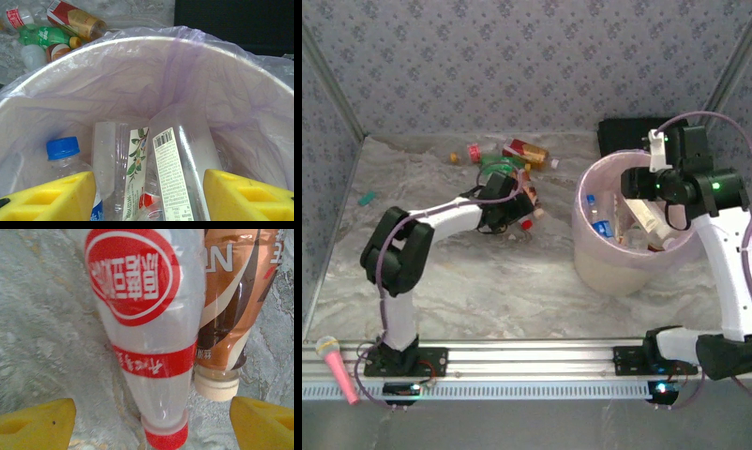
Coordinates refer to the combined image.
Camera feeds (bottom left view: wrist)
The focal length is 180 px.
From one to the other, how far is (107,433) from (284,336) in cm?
22.5

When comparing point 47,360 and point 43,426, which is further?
point 47,360

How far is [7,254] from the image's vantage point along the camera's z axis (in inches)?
3.28

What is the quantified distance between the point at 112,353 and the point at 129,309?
0.05 metres

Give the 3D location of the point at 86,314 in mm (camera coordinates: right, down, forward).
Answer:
(-36, -15, 104)

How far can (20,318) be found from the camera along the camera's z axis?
8.9 cm

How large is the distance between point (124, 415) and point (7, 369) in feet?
0.24

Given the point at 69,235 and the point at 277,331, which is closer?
the point at 69,235

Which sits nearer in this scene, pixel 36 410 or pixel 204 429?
pixel 36 410

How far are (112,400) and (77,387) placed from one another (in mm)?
25

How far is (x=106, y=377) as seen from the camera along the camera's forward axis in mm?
115

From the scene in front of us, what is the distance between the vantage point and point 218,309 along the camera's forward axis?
0.330ft

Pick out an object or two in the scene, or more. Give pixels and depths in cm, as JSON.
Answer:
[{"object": "red cap", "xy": [168, 438], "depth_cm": 10.8}, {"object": "cream cap", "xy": [217, 387], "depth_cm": 12.5}]

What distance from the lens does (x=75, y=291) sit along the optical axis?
0.327 feet

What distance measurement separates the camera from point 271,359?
209 mm

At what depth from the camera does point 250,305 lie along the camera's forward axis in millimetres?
99

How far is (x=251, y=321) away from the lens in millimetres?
107

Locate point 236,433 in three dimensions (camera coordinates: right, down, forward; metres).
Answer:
(0.043, 0.046, 0.087)
